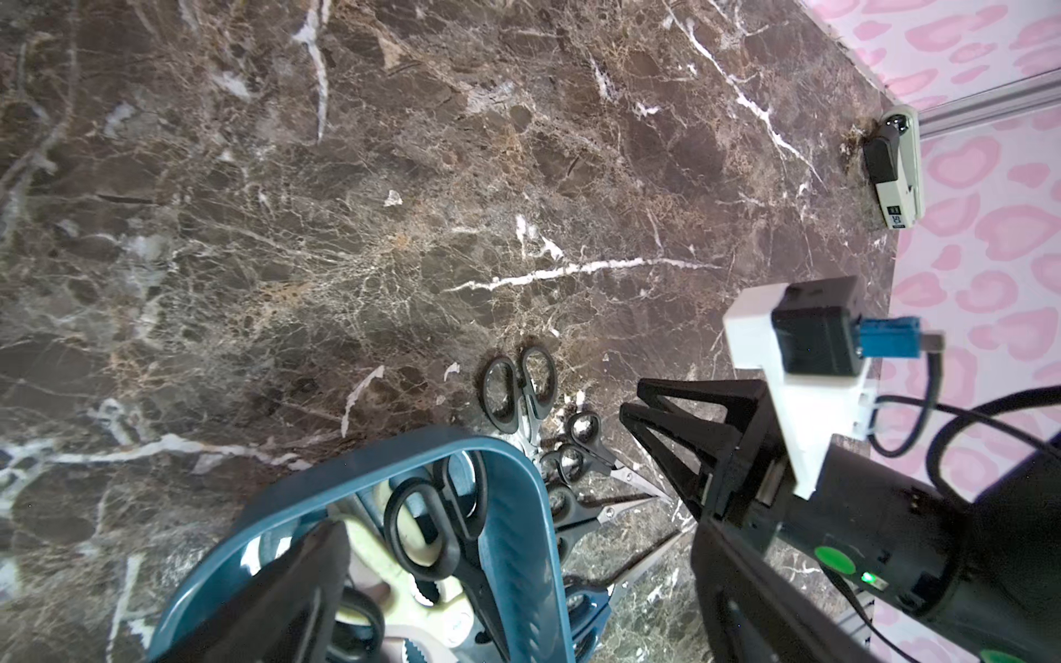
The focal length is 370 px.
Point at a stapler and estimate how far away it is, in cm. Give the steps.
Position in the image: (889, 148)
Opposite edges: (888, 110), (897, 228)
Apparent size = sqrt((897 - 888)**2 + (228 - 110)**2) = 118 px
Physical size ~ 15.1 cm
Depth = focal length * physical size / apparent size = 370 * 15.1 / 118 = 47.3 cm
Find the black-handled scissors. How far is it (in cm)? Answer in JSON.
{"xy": [521, 390], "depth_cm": 25.7}
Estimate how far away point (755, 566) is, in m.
0.078
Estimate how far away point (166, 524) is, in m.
0.174
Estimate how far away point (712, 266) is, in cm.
35.6
